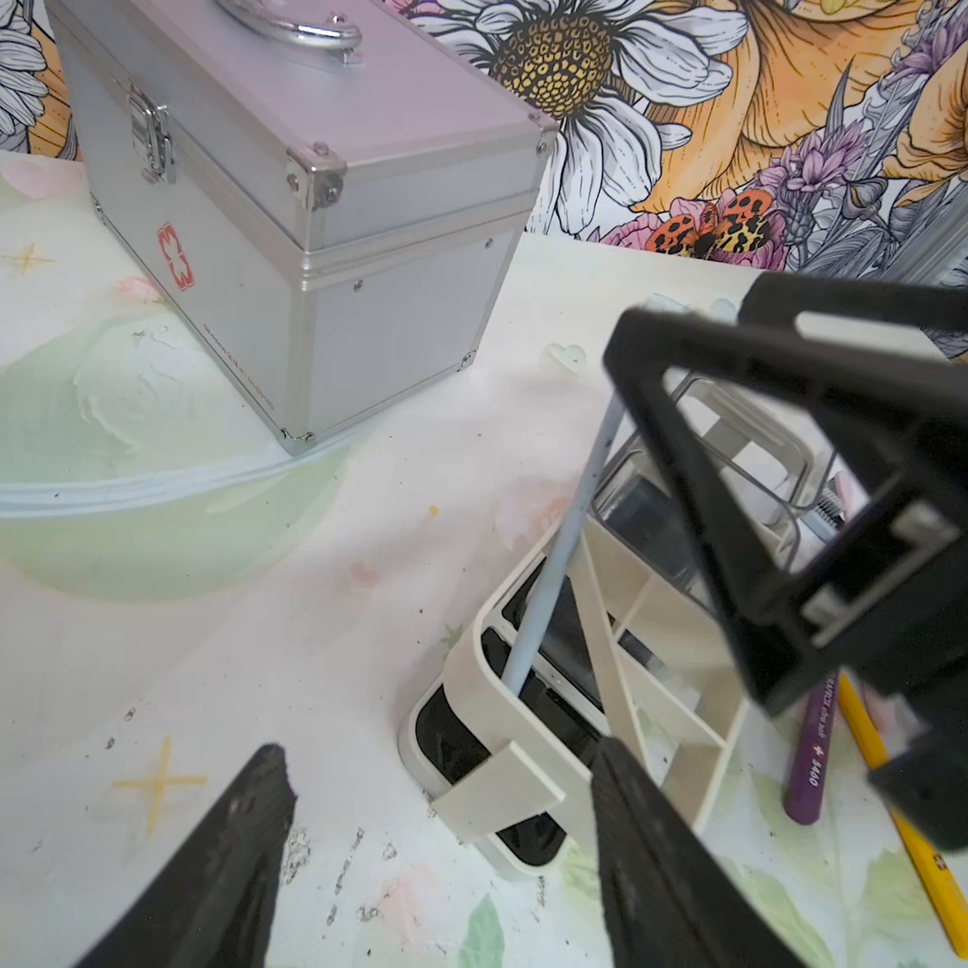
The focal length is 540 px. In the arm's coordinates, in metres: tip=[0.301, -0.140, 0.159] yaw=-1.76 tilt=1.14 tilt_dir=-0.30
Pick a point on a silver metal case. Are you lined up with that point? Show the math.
Silver metal case: pixel (327, 252)
Spot straight below the gripper: (350, 857)
Error right in the picture ≈ -0.043 m
Error up in the picture ≈ 0.187 m
Picture right, in the arm's axes = (cos(yaw), sin(yaw)) = (cos(-1.76), sin(-1.76)) = (-0.188, -0.982)
Picture up, in the arm's axes = (-sin(yaw), cos(yaw)) = (0.982, -0.188)
Move = error right × picture right + error up × picture up = -0.043 × (-0.188, -0.982) + 0.187 × (0.982, -0.188) = (0.192, 0.007) m
Target = tip + move = (0.301, -0.140) + (0.192, 0.007) = (0.493, -0.133) m
Length of the move = √(0.192² + 0.007²) = 0.192 m
Lined up (within 0.02 m)? 0.192 ≥ 0.02, so no
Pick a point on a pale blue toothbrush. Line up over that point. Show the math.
Pale blue toothbrush: pixel (561, 554)
Spot straight below the gripper: (350, 857)
Error right in the picture ≈ 0.051 m
Error up in the picture ≈ 0.073 m
Picture right, in the arm's axes = (cos(yaw), sin(yaw)) = (cos(-1.76), sin(-1.76)) = (-0.188, -0.982)
Picture up, in the arm's axes = (-sin(yaw), cos(yaw)) = (0.982, -0.188)
Move = error right × picture right + error up × picture up = 0.051 × (-0.188, -0.982) + 0.073 × (0.982, -0.188) = (0.062, -0.064) m
Target = tip + move = (0.301, -0.140) + (0.062, -0.064) = (0.363, -0.204) m
Length of the move = √(0.062² + (-0.064)²) = 0.089 m
Lined up already (within 0.02 m)? 0.089 ≥ 0.02, so no
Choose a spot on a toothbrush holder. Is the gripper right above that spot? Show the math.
Toothbrush holder: pixel (464, 671)
Spot straight below the gripper: (350, 857)
Error right in the picture ≈ 0.021 m
Error up in the picture ≈ 0.040 m
Picture right, in the arm's axes = (cos(yaw), sin(yaw)) = (cos(-1.76), sin(-1.76)) = (-0.188, -0.982)
Picture up, in the arm's axes = (-sin(yaw), cos(yaw)) = (0.982, -0.188)
Move = error right × picture right + error up × picture up = 0.021 × (-0.188, -0.982) + 0.040 × (0.982, -0.188) = (0.035, -0.028) m
Target = tip + move = (0.301, -0.140) + (0.035, -0.028) = (0.336, -0.168) m
Length of the move = √(0.035² + (-0.028)²) = 0.045 m
Lined up (within 0.02 m)? 0.045 ≥ 0.02, so no
